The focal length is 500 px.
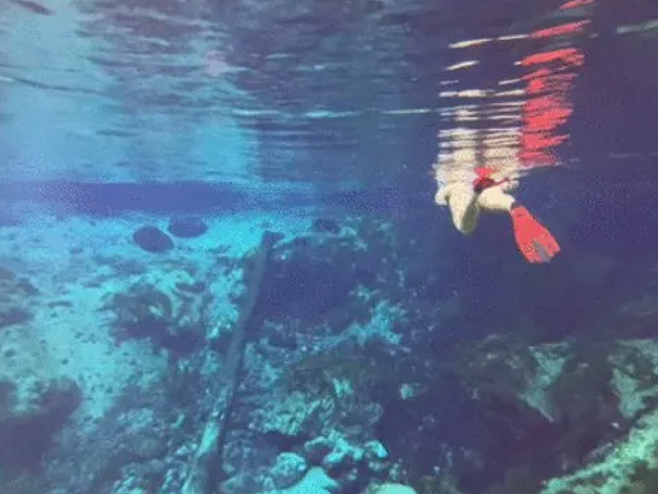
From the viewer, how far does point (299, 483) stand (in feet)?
37.4

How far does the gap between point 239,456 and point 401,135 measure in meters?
13.6

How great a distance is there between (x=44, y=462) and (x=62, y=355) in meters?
4.00

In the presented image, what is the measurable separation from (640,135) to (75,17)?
17.5 metres

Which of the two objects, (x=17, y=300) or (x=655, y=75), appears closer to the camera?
(x=655, y=75)

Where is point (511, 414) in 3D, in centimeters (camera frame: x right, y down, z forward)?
(400, 365, 1084)

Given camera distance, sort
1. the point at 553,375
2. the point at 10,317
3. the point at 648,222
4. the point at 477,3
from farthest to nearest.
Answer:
the point at 648,222
the point at 10,317
the point at 553,375
the point at 477,3

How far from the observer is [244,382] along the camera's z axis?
50.0ft

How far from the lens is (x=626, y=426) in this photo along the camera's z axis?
873cm

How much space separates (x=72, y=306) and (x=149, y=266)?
4237mm

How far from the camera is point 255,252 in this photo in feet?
71.8

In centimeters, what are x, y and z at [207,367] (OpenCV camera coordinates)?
(-387, 384, 1617)

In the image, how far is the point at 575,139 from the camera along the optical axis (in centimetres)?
1859

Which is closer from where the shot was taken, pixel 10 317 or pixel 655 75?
pixel 655 75

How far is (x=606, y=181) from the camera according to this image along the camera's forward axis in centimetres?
2717

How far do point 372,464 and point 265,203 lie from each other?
45.7 m

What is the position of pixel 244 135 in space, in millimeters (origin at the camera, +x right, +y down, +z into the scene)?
(-3818, -5048, 23071)

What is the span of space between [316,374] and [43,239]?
782 inches

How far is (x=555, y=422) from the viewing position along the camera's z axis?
10.1 meters

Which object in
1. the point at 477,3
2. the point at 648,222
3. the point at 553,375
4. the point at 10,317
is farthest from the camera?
the point at 648,222

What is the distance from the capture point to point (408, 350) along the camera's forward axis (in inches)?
651

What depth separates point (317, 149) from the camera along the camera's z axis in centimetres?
2538

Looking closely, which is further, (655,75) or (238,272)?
(238,272)
